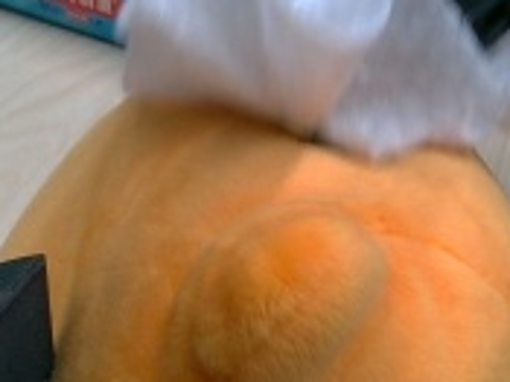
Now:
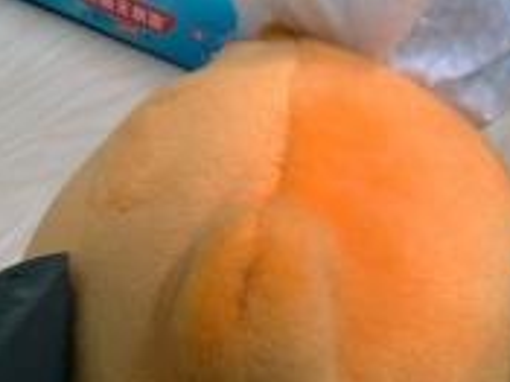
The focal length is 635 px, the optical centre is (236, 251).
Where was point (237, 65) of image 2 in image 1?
moved
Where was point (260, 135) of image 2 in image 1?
moved
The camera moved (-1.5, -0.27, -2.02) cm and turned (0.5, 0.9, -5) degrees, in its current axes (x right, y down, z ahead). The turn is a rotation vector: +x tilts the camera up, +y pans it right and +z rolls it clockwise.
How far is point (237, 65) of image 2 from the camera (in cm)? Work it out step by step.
In image 1: it moved, so can't triangulate
Estimated depth ≈ 10.0 cm
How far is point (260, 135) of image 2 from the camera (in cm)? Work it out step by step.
In image 1: it moved, so can't triangulate
Estimated depth ≈ 10.1 cm
